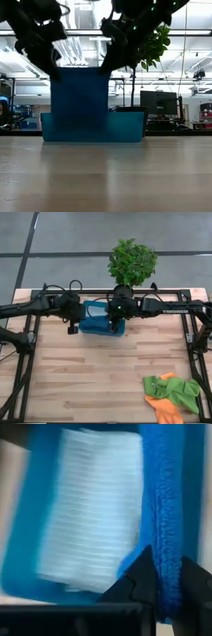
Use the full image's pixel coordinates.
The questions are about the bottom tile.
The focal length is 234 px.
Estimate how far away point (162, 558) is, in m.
0.084
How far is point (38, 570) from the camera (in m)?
0.239
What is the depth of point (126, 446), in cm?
25.8
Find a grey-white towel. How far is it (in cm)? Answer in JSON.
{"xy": [94, 505], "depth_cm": 25.3}
